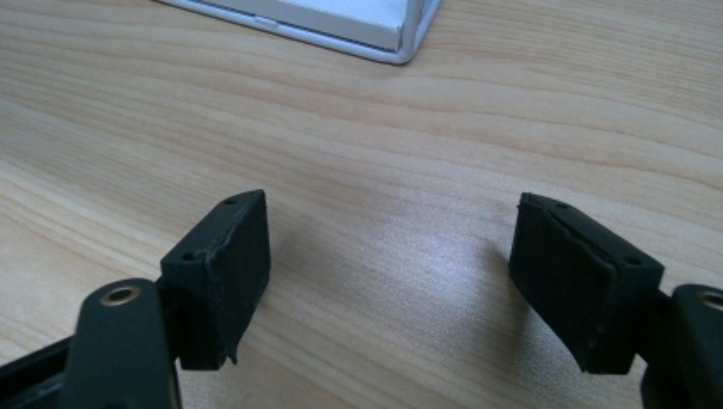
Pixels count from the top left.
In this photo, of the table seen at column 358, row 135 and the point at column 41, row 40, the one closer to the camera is the table seen at column 358, row 135.
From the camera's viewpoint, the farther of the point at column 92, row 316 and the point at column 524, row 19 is the point at column 524, row 19.
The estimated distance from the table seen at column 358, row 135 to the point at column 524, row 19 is 3.7in.
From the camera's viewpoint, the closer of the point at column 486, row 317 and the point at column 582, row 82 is the point at column 486, row 317.
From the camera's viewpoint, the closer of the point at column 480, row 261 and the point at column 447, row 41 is the point at column 480, row 261.
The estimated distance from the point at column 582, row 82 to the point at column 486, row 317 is 4.0in.
